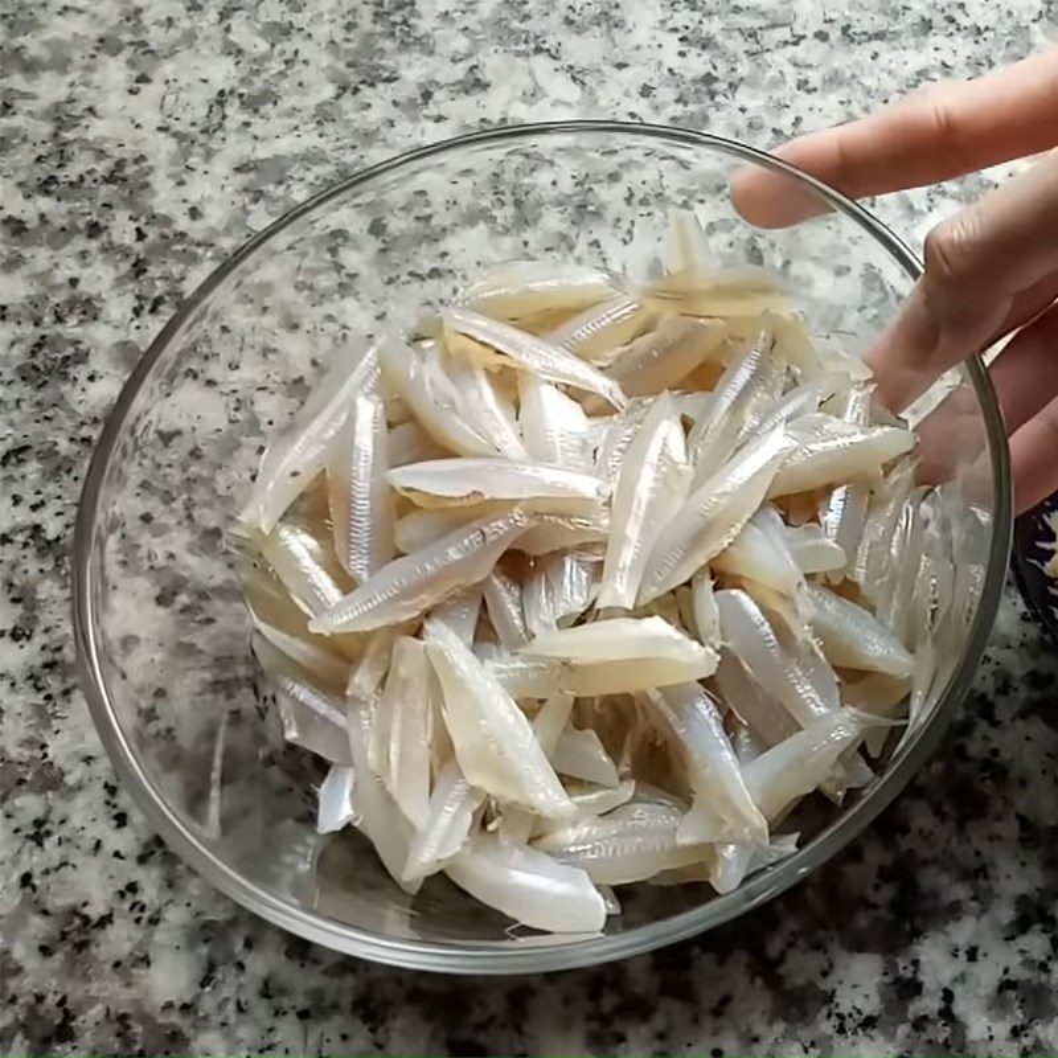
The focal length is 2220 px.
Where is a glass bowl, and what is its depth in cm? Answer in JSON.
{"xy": [253, 393], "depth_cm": 51.9}
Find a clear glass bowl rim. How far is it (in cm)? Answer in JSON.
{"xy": [582, 947], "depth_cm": 42.0}
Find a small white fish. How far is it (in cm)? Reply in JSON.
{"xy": [423, 577], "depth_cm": 45.9}
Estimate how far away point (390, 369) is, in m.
0.492
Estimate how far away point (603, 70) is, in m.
0.593
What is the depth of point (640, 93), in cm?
58.9
